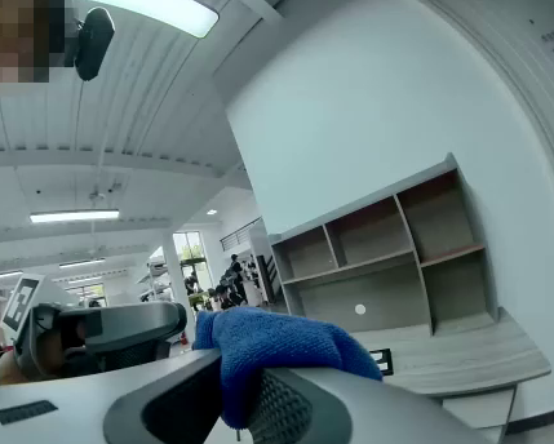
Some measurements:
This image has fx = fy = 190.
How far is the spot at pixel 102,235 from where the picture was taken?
That's 293.5 centimetres.
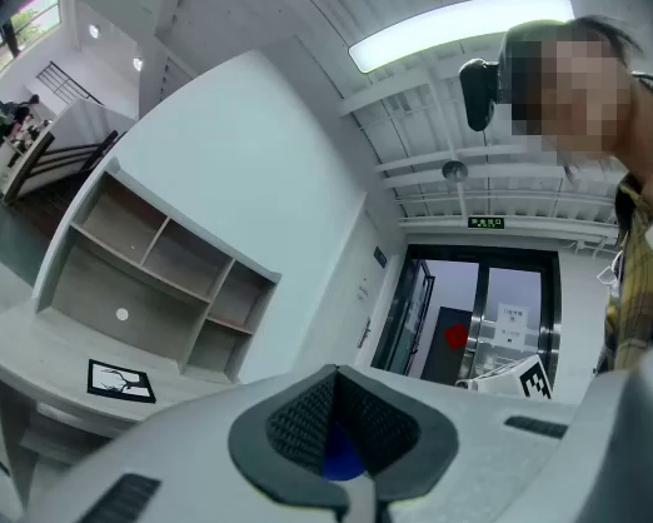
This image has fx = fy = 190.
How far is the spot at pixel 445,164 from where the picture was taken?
That's 126.4 centimetres.
